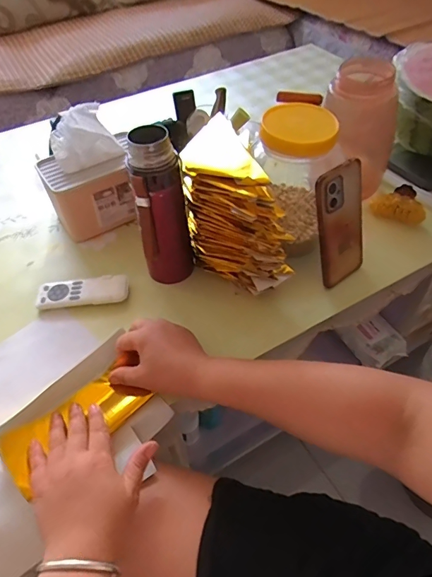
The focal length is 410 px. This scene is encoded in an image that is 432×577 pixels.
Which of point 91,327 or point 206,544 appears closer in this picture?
point 206,544

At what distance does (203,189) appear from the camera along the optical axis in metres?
0.498

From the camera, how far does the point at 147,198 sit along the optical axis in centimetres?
48.5

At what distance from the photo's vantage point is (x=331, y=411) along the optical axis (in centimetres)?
37.5

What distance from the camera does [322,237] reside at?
0.531 meters

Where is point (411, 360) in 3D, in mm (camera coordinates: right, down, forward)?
(488, 179, 1029)

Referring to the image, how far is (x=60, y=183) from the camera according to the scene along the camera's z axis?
1.980 feet

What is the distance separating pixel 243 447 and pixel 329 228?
0.523m

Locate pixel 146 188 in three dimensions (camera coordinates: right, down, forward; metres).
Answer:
(-0.080, -0.115, 0.474)

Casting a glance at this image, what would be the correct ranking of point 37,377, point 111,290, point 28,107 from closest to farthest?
1. point 37,377
2. point 111,290
3. point 28,107

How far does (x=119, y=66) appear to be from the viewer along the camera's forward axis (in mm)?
1355

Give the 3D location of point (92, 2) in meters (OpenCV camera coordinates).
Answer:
(-0.477, -1.106, 1.594)

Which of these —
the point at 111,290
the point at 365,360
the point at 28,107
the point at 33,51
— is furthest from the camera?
the point at 33,51

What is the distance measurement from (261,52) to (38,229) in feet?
4.178

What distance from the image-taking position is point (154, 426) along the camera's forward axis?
46.7 centimetres

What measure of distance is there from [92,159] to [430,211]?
54.1 centimetres

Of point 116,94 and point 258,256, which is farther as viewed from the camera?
point 116,94

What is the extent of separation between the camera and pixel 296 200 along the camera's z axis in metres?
0.618

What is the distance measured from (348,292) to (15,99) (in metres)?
1.190

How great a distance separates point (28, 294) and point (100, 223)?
15.3cm

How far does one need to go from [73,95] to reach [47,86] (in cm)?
7.7

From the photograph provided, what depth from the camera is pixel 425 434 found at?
32.0 centimetres

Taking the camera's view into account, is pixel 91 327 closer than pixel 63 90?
Yes
